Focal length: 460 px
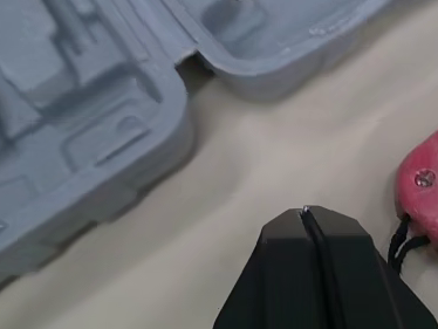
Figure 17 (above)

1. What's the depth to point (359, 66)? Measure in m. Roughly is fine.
0.14
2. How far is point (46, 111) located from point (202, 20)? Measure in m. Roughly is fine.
0.05
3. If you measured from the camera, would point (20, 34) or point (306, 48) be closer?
point (306, 48)
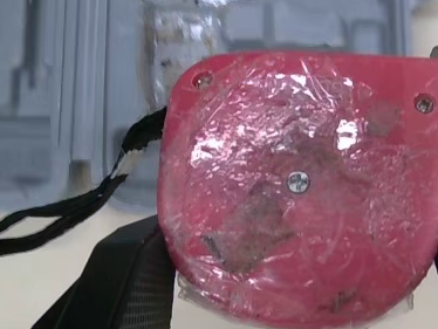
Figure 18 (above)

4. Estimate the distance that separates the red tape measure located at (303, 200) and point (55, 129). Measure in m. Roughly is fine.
0.13
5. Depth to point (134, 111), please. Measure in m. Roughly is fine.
0.19
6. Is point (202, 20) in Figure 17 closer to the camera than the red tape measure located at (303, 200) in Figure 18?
No
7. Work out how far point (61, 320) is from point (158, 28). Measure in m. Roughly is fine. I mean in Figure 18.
0.15
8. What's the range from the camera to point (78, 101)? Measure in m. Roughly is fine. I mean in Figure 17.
0.14
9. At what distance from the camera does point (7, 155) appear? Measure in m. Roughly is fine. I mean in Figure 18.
0.19
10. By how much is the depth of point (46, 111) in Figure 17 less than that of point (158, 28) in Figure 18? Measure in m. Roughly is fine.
0.05
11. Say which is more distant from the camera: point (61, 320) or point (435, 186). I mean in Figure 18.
point (435, 186)
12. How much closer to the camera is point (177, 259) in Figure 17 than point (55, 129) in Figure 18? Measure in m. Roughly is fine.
0.06
